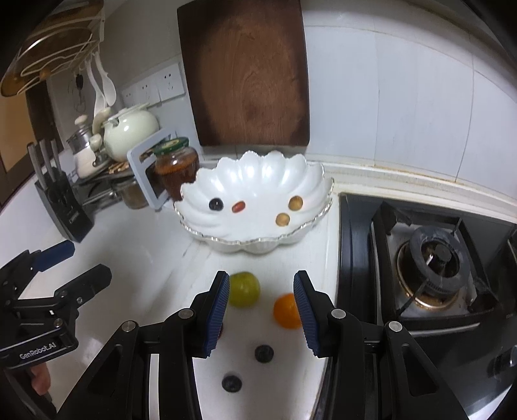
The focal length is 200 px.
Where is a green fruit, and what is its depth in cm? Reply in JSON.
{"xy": [245, 288], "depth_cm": 22.6}
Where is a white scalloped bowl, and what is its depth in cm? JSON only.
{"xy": [258, 245], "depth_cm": 25.0}
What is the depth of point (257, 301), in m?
0.25
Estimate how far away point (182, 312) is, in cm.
7.6
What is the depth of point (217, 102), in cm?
37.1
